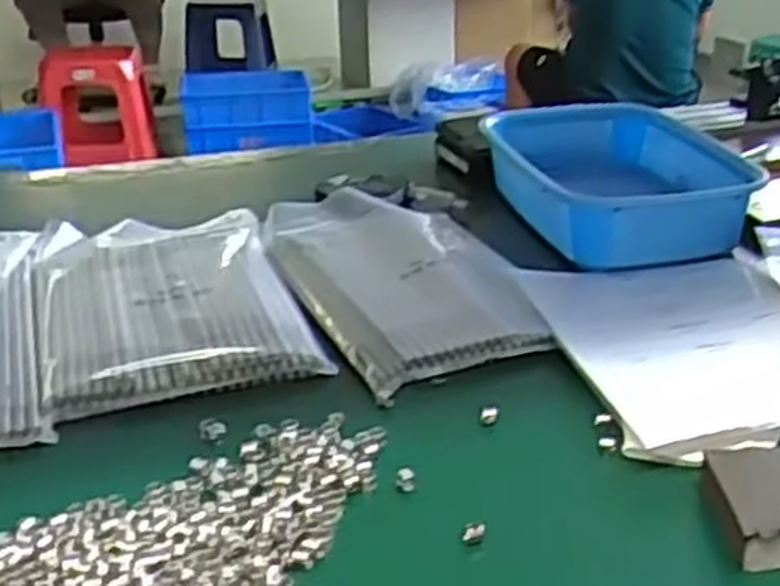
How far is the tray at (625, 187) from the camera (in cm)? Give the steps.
Opposite edges: (501, 194), (768, 172)
Physical size ≈ 25.7 cm
Apparent size = √((768 - 501)² + (194 - 172)²) = 268 px
Focal length ≈ 1040 px
Distance = focal length · physical size / apparent size = 1040 · 25.7 / 268 = 99.7 cm
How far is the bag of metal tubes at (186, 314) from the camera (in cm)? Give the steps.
Opposite edges: (41, 400), (325, 352)
Physical size ≈ 22.5 cm
Apparent size = √((325 - 41)² + (400 - 352)²) = 288 px
Distance = focal length · physical size / apparent size = 1040 · 22.5 / 288 = 81.2 cm
